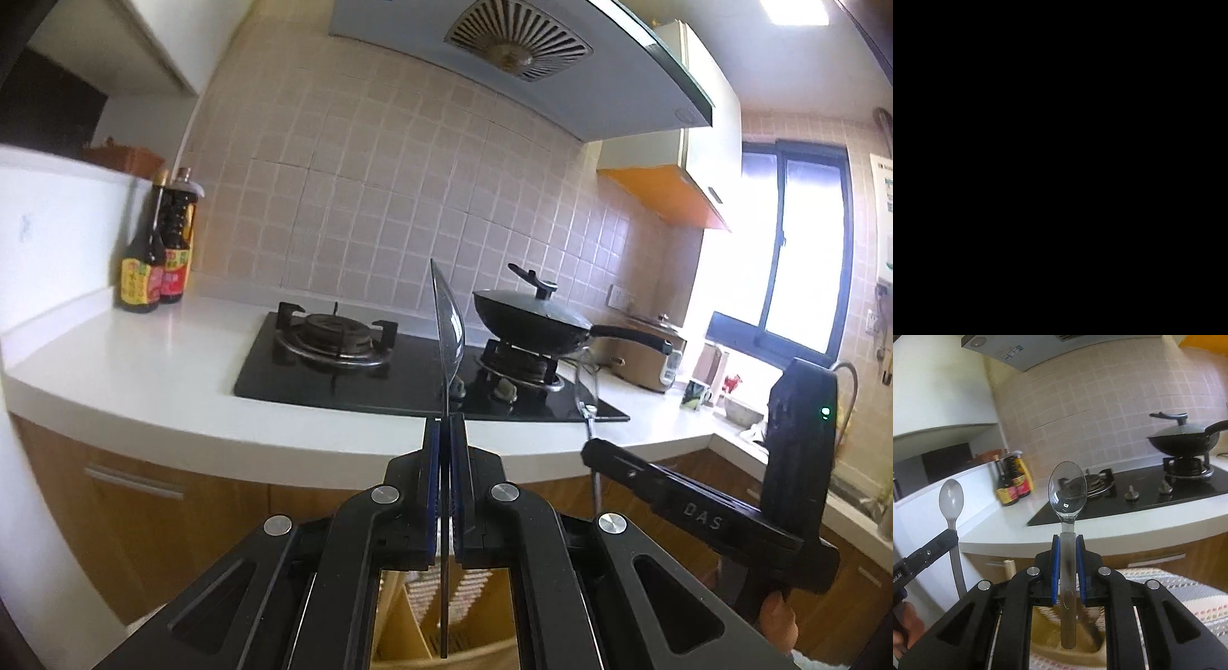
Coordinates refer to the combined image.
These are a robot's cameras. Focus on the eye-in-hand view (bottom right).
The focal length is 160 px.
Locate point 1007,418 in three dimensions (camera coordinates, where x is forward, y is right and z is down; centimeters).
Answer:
(88.9, -35.0, -54.1)

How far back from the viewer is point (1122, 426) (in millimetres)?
711

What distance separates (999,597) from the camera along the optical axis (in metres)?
0.063

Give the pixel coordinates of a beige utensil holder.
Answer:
[1043, 644]

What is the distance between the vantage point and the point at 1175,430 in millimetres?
383

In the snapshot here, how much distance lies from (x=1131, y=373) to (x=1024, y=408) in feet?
2.158

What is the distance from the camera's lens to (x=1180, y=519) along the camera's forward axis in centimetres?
25.5

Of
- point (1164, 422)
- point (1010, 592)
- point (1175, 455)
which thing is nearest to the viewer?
point (1010, 592)

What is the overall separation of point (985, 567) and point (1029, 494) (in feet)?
1.571

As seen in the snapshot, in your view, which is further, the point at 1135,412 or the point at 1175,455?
the point at 1135,412

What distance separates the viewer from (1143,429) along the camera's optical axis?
2.224ft

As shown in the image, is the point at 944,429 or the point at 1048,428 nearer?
the point at 944,429

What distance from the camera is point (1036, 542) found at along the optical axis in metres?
0.372

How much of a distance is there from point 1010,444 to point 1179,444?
933 millimetres

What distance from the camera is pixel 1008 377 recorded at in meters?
0.763

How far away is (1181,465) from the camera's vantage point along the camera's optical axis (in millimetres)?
447

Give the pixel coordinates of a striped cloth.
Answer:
(1198, 600)

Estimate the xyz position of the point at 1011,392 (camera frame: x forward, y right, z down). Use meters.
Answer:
(0.805, -0.320, -0.699)

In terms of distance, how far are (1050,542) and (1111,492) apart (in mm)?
272
